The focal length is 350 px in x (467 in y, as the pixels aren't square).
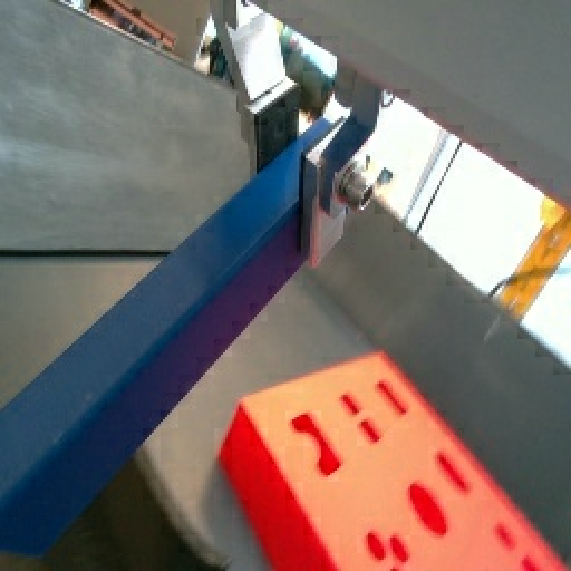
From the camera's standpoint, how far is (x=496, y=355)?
46.4cm

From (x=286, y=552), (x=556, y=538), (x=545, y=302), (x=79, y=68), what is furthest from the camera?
(x=545, y=302)

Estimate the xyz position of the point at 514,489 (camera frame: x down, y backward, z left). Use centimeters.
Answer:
(19.5, -44.0, -30.0)

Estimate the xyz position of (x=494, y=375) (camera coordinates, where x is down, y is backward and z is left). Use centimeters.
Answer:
(9.1, -46.2, -28.8)

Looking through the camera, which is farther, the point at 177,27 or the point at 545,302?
the point at 177,27

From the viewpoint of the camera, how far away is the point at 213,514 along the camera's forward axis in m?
0.247

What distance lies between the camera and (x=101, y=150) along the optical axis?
0.385 metres

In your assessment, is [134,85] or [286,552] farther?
[134,85]

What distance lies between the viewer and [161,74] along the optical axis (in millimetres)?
463

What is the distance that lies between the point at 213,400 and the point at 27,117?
0.888 ft

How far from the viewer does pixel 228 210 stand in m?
0.132

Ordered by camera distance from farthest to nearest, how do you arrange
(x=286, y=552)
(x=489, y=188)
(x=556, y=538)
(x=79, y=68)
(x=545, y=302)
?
(x=489, y=188) → (x=545, y=302) → (x=556, y=538) → (x=79, y=68) → (x=286, y=552)

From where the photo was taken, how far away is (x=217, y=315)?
0.122 metres

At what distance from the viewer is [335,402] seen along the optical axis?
0.314 m

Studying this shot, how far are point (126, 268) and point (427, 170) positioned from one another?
472 mm

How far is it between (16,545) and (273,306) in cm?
39.3

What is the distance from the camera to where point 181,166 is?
1.539 feet

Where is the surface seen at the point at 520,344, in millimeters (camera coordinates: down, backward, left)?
(58, -452, -317)

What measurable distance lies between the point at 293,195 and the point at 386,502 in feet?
0.693

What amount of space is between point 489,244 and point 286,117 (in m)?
2.070

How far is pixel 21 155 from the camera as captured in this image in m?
0.324

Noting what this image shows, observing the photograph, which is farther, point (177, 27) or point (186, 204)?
point (177, 27)

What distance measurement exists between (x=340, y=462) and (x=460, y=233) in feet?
6.524
